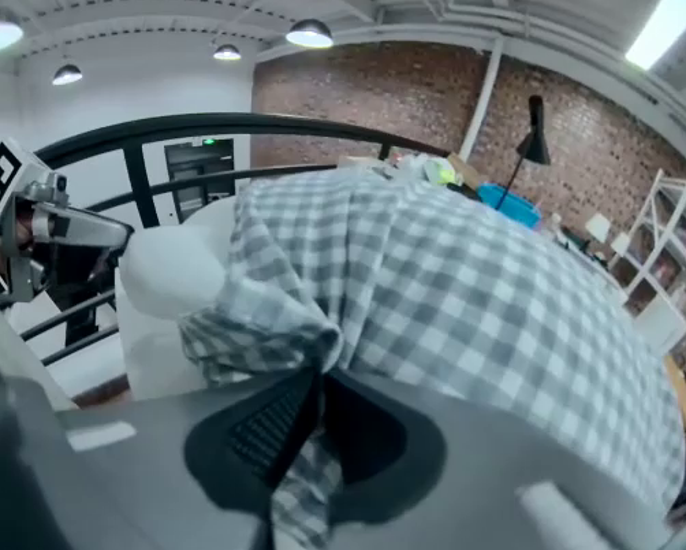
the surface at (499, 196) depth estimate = 2.5 feet
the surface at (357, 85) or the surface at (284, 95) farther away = the surface at (284, 95)
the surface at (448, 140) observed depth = 7.3 feet
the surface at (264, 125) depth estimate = 2.1 feet
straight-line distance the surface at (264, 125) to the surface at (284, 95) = 15.6 feet
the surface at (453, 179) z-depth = 2.2 feet
